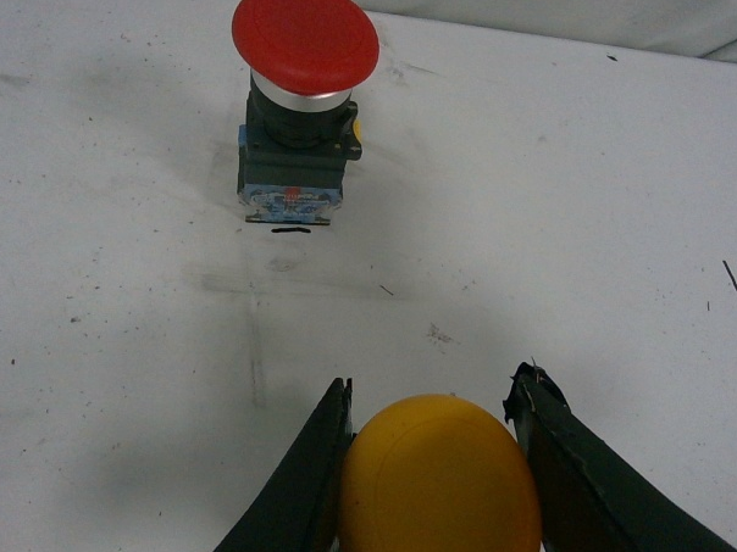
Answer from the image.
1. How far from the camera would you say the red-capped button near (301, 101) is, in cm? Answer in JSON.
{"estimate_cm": 12.9}
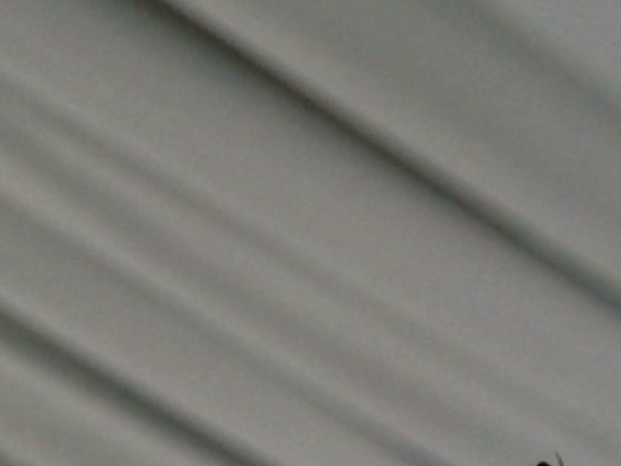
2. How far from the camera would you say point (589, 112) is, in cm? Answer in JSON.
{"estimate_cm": 40.6}
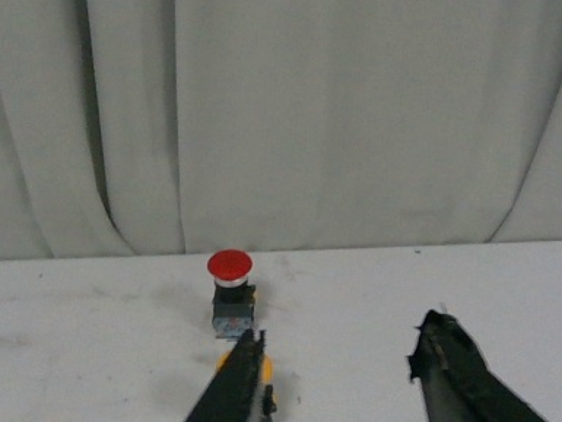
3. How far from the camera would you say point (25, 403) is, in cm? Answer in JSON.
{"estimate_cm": 45.5}
